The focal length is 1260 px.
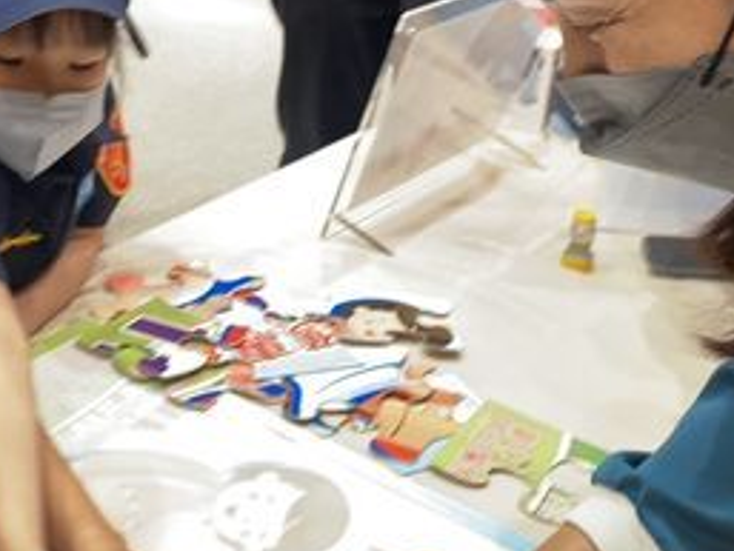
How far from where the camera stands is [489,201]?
142cm

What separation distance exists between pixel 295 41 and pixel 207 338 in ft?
2.65

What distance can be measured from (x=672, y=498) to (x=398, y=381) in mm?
274

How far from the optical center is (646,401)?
110 cm

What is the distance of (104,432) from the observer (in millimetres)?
994

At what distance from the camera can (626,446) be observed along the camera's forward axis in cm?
104

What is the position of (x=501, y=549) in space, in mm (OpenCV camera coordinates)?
(94, 194, 911)

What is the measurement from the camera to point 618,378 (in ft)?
3.70

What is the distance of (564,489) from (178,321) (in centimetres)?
37

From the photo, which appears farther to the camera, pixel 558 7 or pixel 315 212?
pixel 315 212

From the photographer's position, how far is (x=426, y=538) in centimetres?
92

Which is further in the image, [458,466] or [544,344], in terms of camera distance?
[544,344]

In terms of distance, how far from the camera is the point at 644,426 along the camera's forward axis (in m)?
1.07

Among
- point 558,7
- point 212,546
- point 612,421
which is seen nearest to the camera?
point 558,7

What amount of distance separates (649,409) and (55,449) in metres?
0.50

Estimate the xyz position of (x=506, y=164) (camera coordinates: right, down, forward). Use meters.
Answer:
(0.16, -0.13, 1.50)

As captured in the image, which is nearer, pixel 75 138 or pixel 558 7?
pixel 558 7

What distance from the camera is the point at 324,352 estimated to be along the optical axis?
1.10m

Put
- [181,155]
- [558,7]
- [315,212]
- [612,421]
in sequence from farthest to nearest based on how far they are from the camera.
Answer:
[181,155], [315,212], [612,421], [558,7]

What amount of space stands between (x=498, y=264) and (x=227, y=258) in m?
0.27

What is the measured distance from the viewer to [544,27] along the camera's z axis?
155 cm

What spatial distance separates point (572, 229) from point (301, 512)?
1.76 feet

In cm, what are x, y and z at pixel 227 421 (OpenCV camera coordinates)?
(-11, 12, 102)
